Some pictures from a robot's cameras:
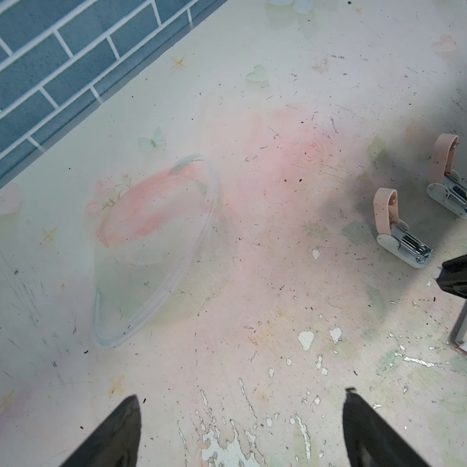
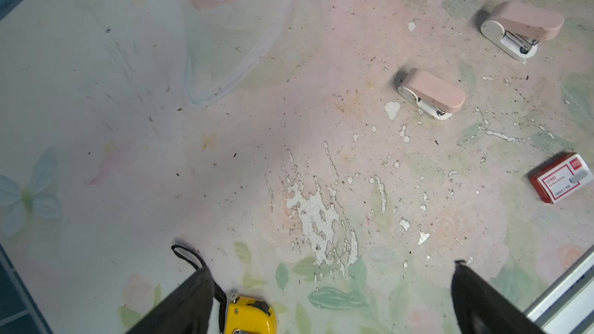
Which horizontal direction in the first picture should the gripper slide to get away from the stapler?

Left

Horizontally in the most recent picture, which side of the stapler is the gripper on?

Left

